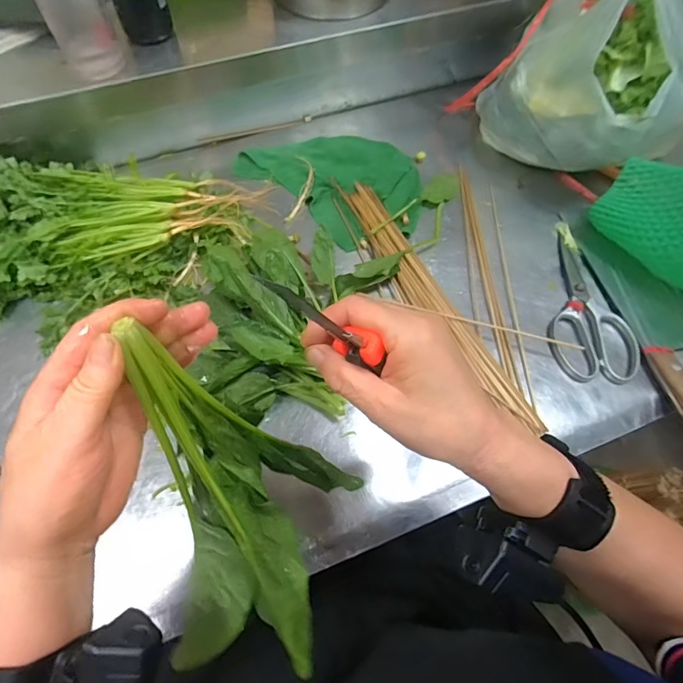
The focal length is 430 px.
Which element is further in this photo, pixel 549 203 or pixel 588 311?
pixel 549 203

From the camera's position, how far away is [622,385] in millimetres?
488

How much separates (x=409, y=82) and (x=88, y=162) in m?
0.528

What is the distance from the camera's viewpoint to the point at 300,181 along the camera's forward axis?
1.988 ft

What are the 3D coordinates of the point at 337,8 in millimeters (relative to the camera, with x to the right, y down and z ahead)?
(-6, -464, 591)

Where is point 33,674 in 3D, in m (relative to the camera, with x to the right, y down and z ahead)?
(-0.147, 0.159, 0.203)

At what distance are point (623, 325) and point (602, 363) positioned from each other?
63mm

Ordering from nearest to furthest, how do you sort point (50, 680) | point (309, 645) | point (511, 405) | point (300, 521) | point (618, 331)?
point (50, 680), point (309, 645), point (300, 521), point (511, 405), point (618, 331)

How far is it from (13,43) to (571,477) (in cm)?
78.7

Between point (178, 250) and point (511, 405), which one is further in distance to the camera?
point (178, 250)

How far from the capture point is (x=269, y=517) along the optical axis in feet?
0.989

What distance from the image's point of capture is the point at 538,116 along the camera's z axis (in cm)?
58.3

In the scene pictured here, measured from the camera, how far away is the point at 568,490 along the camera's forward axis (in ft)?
0.793

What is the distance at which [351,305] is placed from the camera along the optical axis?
0.242 metres

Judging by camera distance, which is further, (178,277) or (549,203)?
(549,203)

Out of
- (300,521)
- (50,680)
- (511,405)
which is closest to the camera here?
(50,680)

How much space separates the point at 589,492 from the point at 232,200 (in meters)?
0.504

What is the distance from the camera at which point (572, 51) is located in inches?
20.40

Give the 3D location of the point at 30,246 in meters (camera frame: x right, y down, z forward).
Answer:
(-0.353, -0.107, 0.475)

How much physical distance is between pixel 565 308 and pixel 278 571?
17.54 inches

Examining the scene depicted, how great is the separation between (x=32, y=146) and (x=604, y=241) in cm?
76.7

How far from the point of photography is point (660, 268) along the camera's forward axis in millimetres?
526

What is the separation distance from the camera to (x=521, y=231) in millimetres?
600
